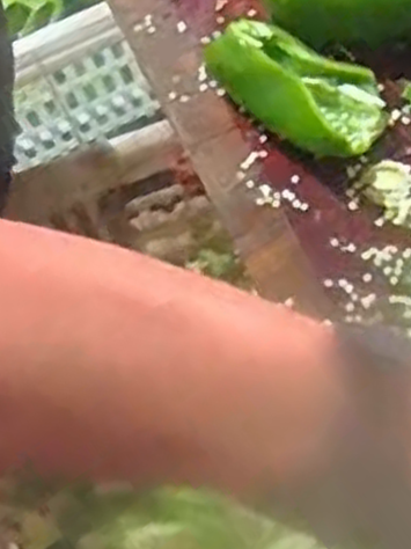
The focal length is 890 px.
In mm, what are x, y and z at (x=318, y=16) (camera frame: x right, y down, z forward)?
(64, -146, 489)

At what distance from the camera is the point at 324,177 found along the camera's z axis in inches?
18.69

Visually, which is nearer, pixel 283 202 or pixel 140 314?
pixel 140 314

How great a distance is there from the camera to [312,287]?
1.507 feet

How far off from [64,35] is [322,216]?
0.887ft

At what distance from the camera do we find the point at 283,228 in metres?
0.471

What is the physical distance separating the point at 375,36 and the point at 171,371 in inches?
12.22

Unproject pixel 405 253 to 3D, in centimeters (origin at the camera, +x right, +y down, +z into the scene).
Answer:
(10.3, -1.1, 45.4)

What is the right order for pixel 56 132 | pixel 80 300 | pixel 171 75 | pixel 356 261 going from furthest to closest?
pixel 56 132
pixel 171 75
pixel 356 261
pixel 80 300

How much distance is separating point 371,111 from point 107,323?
0.277 meters

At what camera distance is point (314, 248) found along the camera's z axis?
465 millimetres

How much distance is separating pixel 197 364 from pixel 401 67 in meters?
0.310

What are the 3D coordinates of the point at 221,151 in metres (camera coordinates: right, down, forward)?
(0.009, -0.068, 0.490)

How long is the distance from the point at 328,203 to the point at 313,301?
0.054m

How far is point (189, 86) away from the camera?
1.668 ft

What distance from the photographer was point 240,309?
0.850ft

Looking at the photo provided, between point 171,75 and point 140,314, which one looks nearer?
point 140,314

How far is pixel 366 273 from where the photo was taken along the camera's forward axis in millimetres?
455

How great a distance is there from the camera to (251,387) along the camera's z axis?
25.4cm

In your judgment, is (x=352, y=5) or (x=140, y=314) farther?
(x=352, y=5)

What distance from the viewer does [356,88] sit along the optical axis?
1.574 feet

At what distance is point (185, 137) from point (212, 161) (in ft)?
0.081

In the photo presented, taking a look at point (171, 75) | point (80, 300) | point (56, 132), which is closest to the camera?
point (80, 300)
